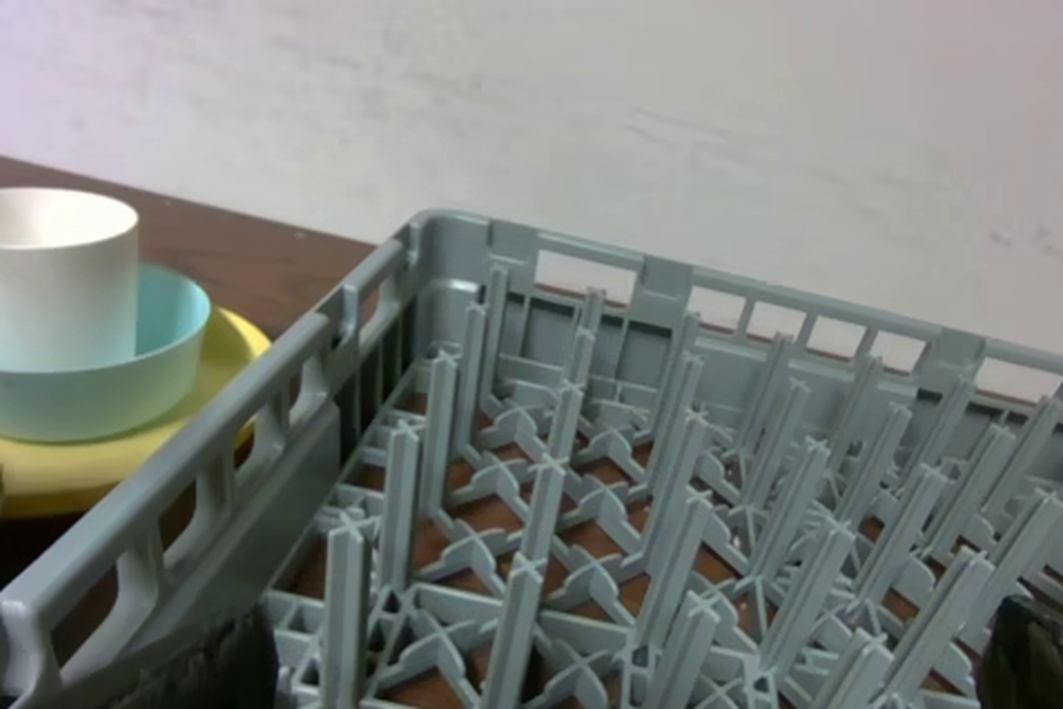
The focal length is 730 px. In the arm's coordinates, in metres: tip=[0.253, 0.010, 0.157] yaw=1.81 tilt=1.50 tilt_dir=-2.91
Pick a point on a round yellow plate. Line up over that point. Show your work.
Round yellow plate: at (61, 478)
Spot straight below the gripper: below the picture
Offset right in the picture ≈ -0.216 m
Offset up in the picture ≈ 0.183 m
Picture right, in the arm's axes = (cos(yaw), sin(yaw)) = (cos(1.81), sin(1.81)) = (-0.237, 0.972)
Picture up, in the arm's axes = (-sin(yaw), cos(yaw)) = (-0.972, -0.237)
Move = offset right × picture right + offset up × picture up = -0.216 × (-0.237, 0.972) + 0.183 × (-0.972, -0.237) = (-0.127, -0.253) m
Goal = tip + move = (0.253, 0.010) + (-0.127, -0.253) = (0.126, -0.243) m
Length of the move = √((-0.127)² + (-0.253)²) = 0.283 m
Lined up already (within 0.02 m)? 0.283 ≥ 0.02, so no
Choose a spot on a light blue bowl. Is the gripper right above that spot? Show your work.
Light blue bowl: at (32, 404)
Spot straight below the gripper: below the picture
Offset right in the picture ≈ -0.230 m
Offset up in the picture ≈ 0.194 m
Picture right, in the arm's axes = (cos(yaw), sin(yaw)) = (cos(1.81), sin(1.81)) = (-0.237, 0.972)
Picture up, in the arm's axes = (-sin(yaw), cos(yaw)) = (-0.972, -0.237)
Move = offset right × picture right + offset up × picture up = -0.230 × (-0.237, 0.972) + 0.194 × (-0.972, -0.237) = (-0.134, -0.270) m
Goal = tip + move = (0.253, 0.010) + (-0.134, -0.270) = (0.119, -0.260) m
Length of the move = √((-0.134)² + (-0.270)²) = 0.301 m
Lined up (within 0.02 m)? 0.301 ≥ 0.02, so no
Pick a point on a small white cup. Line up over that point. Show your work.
Small white cup: at (67, 264)
Spot straight below the gripper: below the picture
Offset right in the picture ≈ -0.226 m
Offset up in the picture ≈ 0.225 m
Picture right, in the arm's axes = (cos(yaw), sin(yaw)) = (cos(1.81), sin(1.81)) = (-0.237, 0.972)
Picture up, in the arm's axes = (-sin(yaw), cos(yaw)) = (-0.972, -0.237)
Move = offset right × picture right + offset up × picture up = -0.226 × (-0.237, 0.972) + 0.225 × (-0.972, -0.237) = (-0.165, -0.273) m
Goal = tip + move = (0.253, 0.010) + (-0.165, -0.273) = (0.088, -0.263) m
Length of the move = √((-0.165)² + (-0.273)²) = 0.319 m
Lined up already (within 0.02 m)? 0.319 ≥ 0.02, so no
